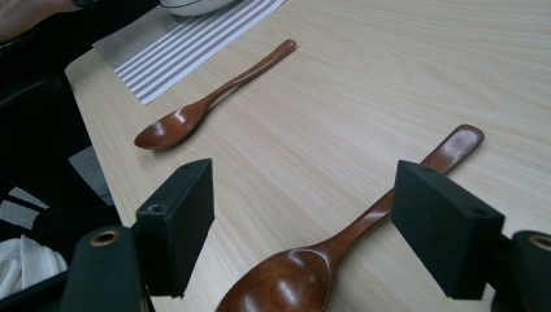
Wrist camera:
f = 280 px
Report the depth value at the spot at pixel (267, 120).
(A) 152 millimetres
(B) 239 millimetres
(B) 239 millimetres
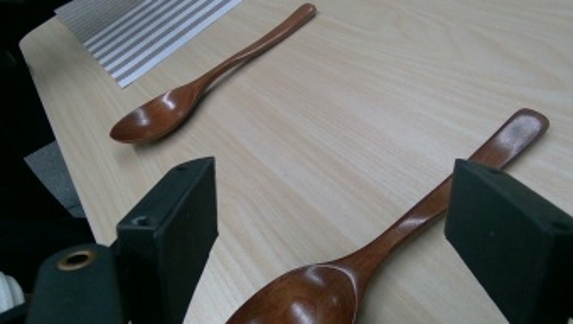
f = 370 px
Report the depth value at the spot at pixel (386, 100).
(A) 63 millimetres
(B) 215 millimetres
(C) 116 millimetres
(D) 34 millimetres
(B) 215 millimetres
